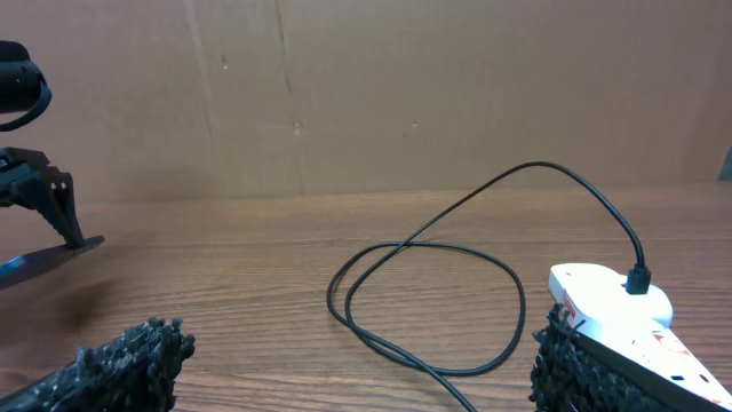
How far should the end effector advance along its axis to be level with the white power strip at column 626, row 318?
14.0 centimetres
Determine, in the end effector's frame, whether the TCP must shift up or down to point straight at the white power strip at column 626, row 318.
down
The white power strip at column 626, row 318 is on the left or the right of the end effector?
right
